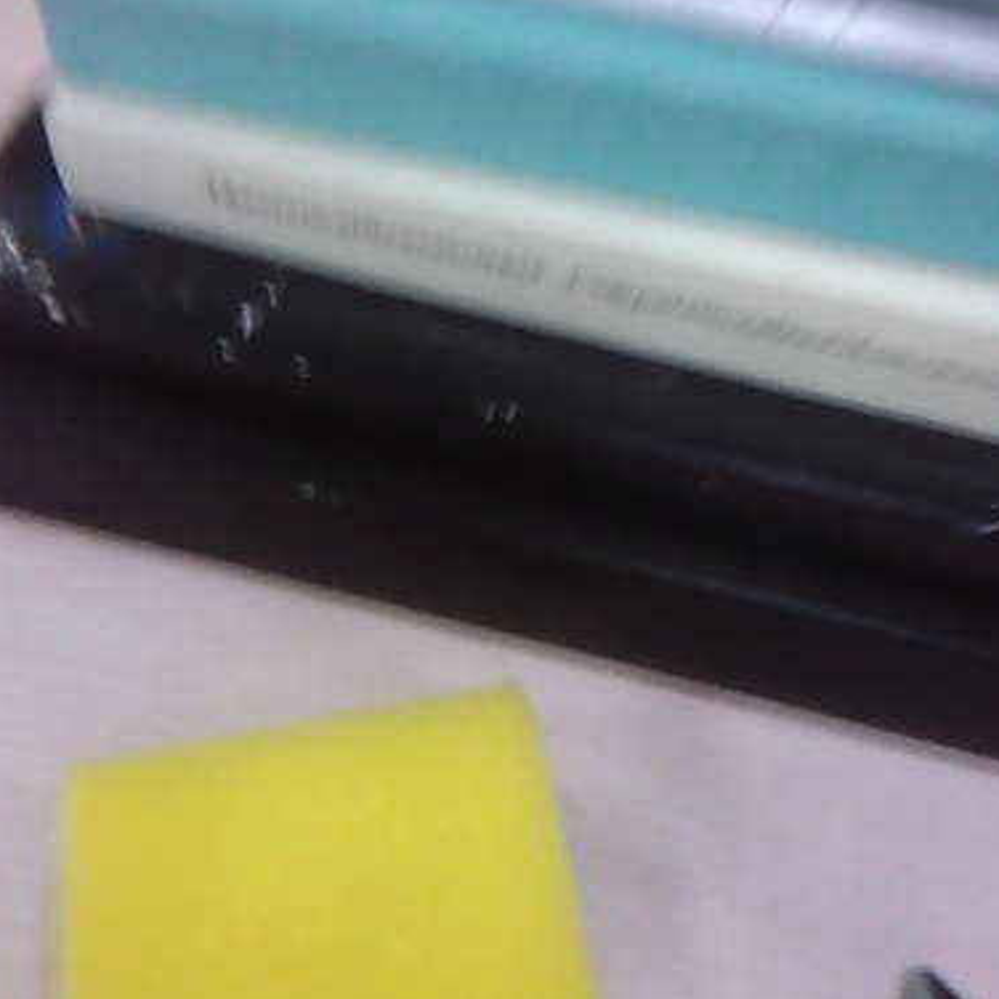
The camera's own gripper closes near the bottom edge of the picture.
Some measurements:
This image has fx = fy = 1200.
(1) How should I move, left or right, to get my gripper in line with the sponge?
Solution: Left.
(2) Advance the TCP 100 mm along its approach direction: would it remain short of the sponge? (yes/no)
Solution: No.
